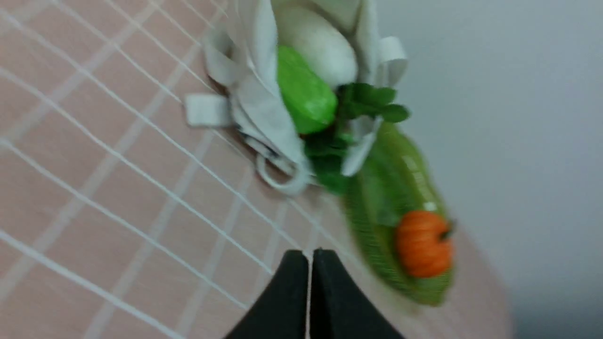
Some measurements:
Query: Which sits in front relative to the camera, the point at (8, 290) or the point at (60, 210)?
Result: Should be the point at (8, 290).
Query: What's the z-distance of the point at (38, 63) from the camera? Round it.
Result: Approximately 0.24 m.
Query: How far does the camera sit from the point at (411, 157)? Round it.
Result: 0.58 m.
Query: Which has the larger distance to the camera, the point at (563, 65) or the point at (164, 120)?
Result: The farther one is the point at (563, 65).
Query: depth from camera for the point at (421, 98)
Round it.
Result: Depth: 0.63 m.
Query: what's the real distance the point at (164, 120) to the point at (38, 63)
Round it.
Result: About 0.08 m.
